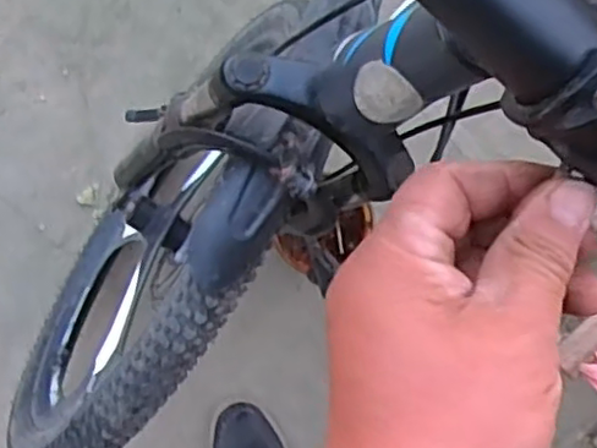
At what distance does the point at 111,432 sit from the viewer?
0.571 meters

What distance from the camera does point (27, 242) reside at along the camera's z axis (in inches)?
40.03

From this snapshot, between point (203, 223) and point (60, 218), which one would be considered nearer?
point (203, 223)

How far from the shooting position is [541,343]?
0.736ft

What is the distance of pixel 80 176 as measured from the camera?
1.010 m

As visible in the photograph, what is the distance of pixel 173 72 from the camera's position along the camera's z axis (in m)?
1.014

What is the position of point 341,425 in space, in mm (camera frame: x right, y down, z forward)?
(13, 61, 233)

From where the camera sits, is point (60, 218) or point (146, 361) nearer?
point (146, 361)

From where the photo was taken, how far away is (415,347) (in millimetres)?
223

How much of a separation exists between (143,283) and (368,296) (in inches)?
21.37

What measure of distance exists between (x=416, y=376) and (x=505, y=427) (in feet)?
0.090

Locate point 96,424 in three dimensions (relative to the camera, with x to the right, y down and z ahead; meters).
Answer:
(-0.154, 0.153, 0.573)

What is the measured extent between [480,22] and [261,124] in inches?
12.54

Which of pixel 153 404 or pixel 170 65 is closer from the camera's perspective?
pixel 153 404

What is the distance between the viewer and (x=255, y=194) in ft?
1.726

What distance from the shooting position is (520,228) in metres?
0.246

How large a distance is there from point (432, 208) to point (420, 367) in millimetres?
52

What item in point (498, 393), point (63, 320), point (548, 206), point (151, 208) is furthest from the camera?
point (63, 320)

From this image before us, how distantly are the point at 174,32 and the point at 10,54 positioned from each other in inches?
8.76

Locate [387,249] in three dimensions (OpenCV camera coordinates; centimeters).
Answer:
(2.8, 0.8, 24.2)

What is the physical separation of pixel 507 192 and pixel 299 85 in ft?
0.762

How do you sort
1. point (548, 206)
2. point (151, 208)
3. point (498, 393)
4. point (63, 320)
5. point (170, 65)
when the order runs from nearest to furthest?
point (498, 393) < point (548, 206) < point (151, 208) < point (63, 320) < point (170, 65)

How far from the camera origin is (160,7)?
0.999m
